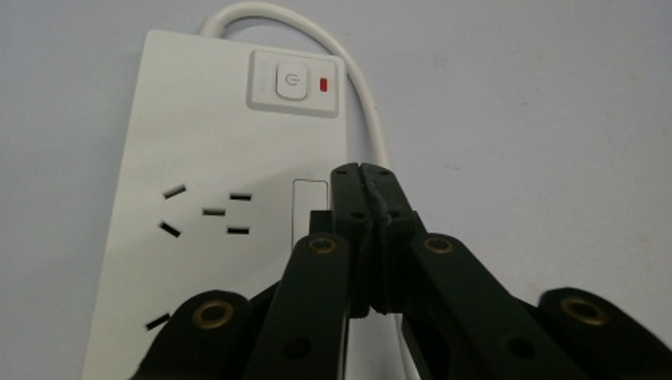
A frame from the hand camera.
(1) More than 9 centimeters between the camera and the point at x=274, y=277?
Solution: yes
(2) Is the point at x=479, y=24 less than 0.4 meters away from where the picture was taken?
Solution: yes
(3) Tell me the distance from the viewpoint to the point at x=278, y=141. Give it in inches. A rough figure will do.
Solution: Roughly 6 inches from the viewpoint.
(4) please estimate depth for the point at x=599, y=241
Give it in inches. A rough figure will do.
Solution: 8 inches or so.
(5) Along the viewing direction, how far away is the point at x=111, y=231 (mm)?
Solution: The point at x=111, y=231 sits about 117 millimeters away.
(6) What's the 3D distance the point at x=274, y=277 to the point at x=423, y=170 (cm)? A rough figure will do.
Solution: They're about 10 centimeters apart.
